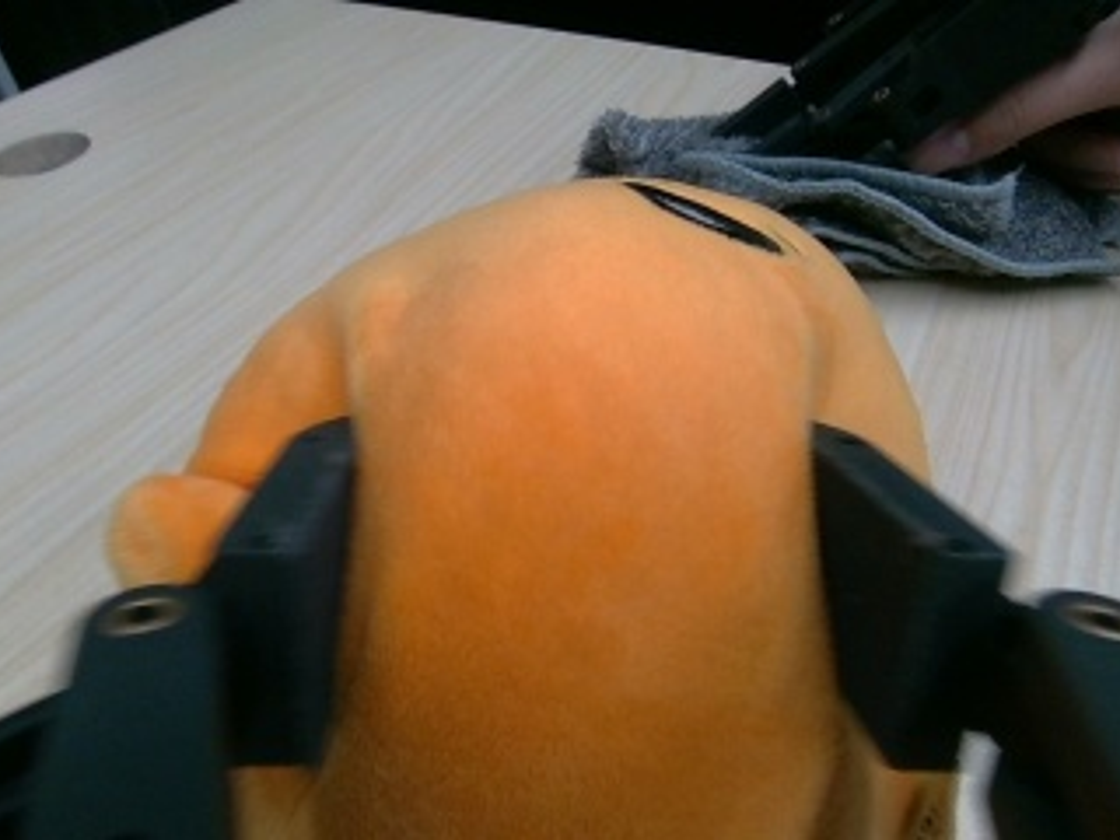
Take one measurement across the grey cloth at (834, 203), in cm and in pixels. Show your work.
True size ≈ 19.6 cm
Edge pixels: (578, 161), (1114, 249)
Size in pixels = √((1114 - 578)² + (249 - 161)²) = 543 px
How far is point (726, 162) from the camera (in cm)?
25.7
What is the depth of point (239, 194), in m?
0.335
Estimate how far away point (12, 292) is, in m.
0.291
